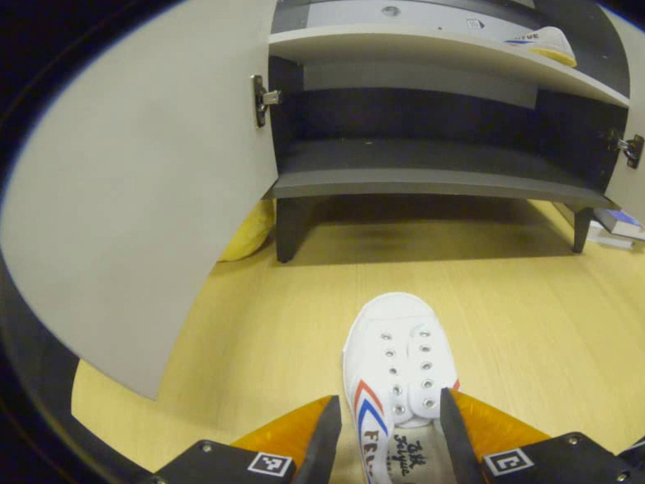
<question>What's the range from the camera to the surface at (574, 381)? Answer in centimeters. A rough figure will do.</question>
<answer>13 centimeters</answer>
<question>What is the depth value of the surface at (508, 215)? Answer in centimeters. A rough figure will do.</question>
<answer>37 centimeters</answer>
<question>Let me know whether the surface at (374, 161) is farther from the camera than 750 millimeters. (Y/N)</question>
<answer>N</answer>
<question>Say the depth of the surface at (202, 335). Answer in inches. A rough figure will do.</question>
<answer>10 inches</answer>
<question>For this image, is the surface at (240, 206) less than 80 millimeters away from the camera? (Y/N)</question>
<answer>N</answer>
